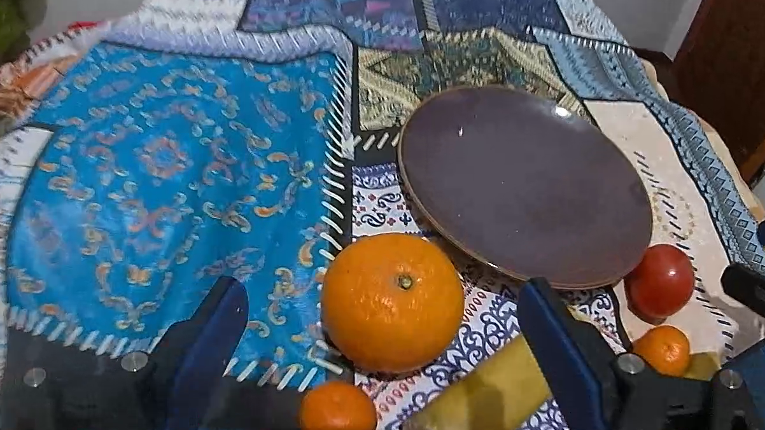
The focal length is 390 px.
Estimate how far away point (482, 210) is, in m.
0.244
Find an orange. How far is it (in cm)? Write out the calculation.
Position in the image: (391, 290)
Edge pixels: (321, 304), (463, 304)
Apparent size = 463 - 321 = 142 px
Physical size ≈ 6.3 cm
Distance from the camera = focal length · physical size / apparent size = 390 · 6.3 / 142 = 17.3 cm
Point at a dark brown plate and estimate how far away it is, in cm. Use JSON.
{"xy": [515, 178], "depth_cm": 27.0}
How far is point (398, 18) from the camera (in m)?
0.421
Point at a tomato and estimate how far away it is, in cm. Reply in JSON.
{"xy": [660, 284], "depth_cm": 19.0}
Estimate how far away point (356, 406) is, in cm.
14.3
